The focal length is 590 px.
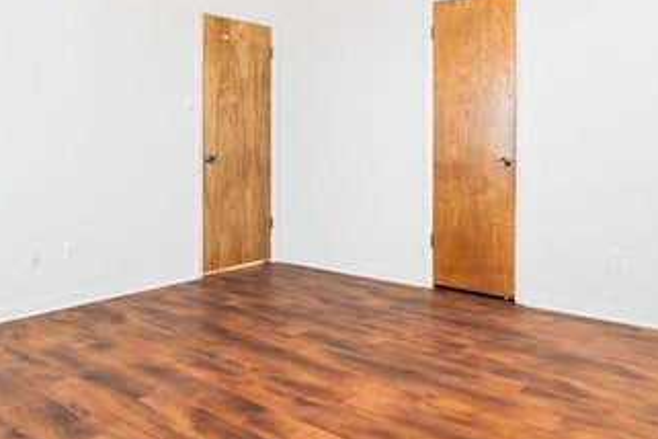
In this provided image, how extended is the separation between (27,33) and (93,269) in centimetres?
166

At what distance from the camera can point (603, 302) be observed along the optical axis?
387 centimetres

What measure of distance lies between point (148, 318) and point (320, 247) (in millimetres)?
1961

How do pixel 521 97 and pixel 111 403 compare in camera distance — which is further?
pixel 521 97

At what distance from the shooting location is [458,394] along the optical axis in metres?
2.69

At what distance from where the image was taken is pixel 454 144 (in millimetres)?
4447

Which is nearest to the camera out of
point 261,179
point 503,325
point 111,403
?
point 111,403

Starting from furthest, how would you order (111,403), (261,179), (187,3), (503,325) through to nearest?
1. (261,179)
2. (187,3)
3. (503,325)
4. (111,403)

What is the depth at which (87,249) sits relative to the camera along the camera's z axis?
4121 mm

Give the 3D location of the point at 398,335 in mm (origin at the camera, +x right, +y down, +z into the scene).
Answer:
(398, 653, 3518)

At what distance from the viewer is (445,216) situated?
4.56m

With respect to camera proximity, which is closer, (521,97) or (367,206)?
(521,97)

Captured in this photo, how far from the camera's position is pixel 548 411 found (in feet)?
8.34

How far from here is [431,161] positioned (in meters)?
4.60

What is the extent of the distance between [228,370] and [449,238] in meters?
2.21

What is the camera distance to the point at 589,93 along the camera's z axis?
3.80 metres

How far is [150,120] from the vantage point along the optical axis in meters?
4.43

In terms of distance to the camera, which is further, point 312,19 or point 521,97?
point 312,19

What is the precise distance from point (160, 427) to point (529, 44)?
330 centimetres

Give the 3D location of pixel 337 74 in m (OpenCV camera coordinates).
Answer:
(0.07, -1.29, 5.09)

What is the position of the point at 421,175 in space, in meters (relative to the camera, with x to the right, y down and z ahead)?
(0.73, -0.37, 4.67)

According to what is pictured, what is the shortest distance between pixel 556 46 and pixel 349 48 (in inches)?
69.6

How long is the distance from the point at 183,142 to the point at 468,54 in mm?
2333
